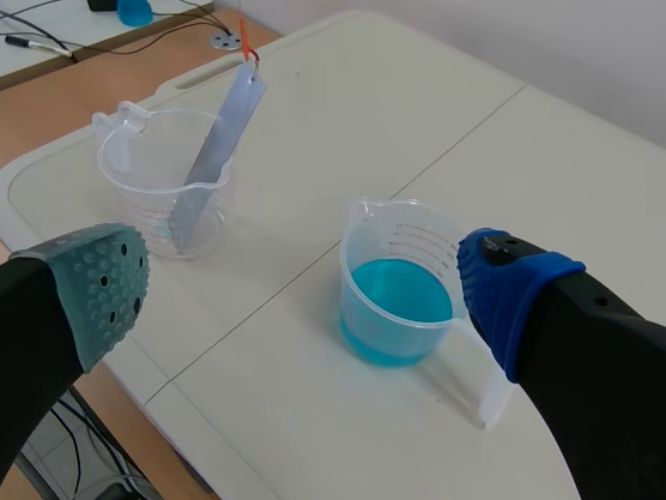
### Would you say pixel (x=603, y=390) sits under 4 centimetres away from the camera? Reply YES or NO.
NO

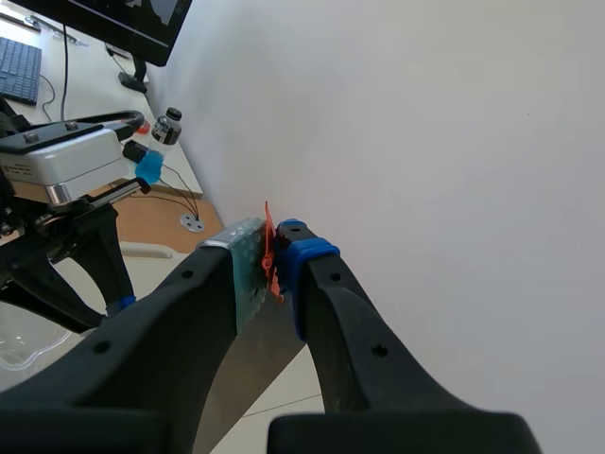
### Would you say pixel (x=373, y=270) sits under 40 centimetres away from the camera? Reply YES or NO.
NO

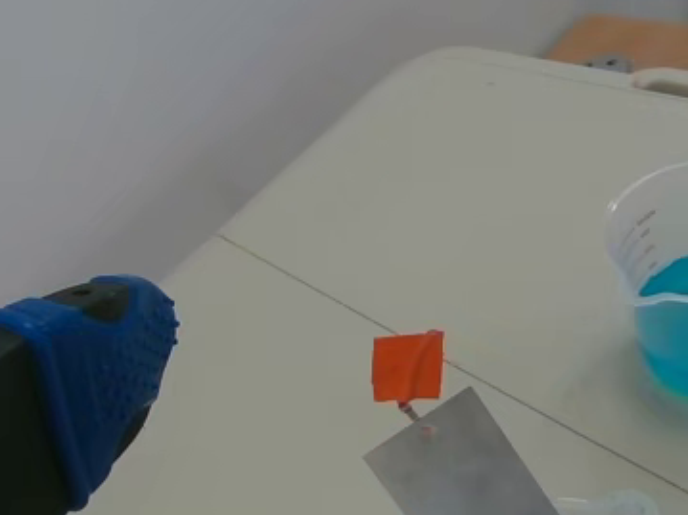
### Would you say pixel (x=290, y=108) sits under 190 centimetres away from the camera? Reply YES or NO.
YES

